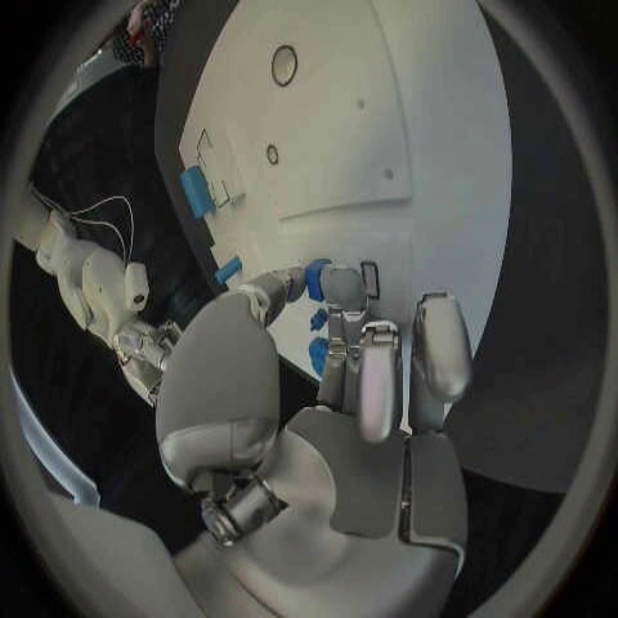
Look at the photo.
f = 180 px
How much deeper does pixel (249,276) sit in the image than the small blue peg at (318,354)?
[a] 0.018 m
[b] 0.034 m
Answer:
b
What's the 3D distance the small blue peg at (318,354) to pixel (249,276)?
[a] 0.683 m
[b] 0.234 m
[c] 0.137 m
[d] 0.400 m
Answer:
c
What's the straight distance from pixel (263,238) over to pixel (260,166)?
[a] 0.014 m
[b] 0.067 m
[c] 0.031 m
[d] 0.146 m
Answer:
b
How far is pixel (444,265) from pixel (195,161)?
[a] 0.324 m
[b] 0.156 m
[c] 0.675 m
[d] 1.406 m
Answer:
a
